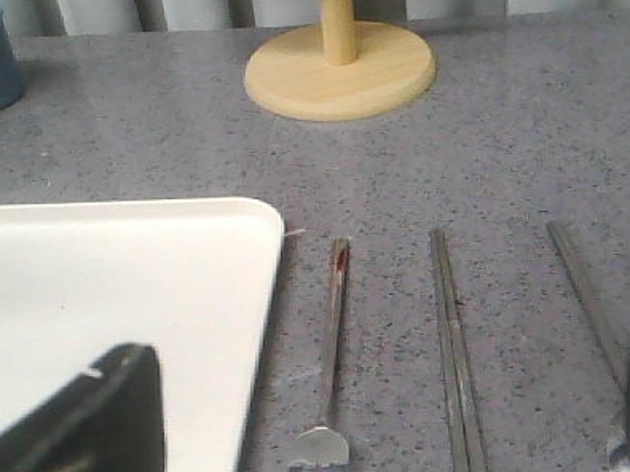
range to the fork at (319, 453): 33.3cm.
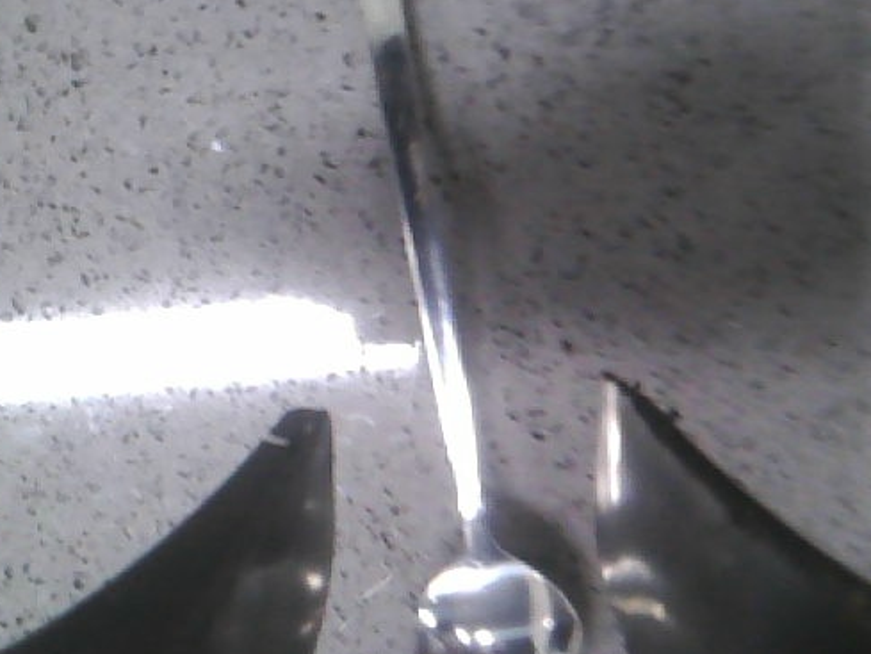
range to the spoon at (496, 619): 20.0cm.
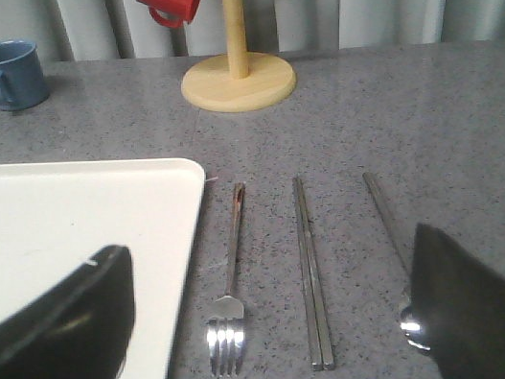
range to the fork at (225, 324): 32.4cm.
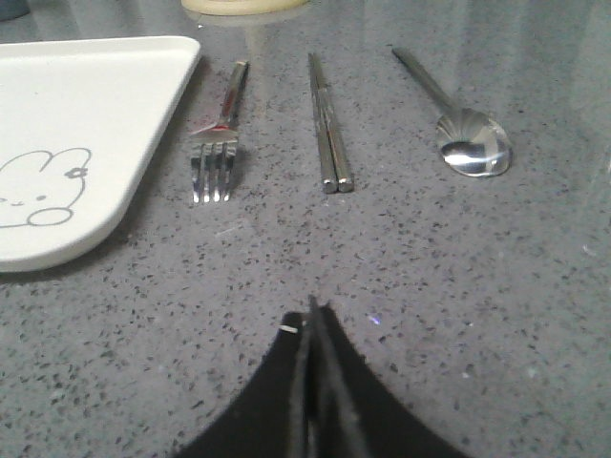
range to the fork at (215, 142): 24.2cm.
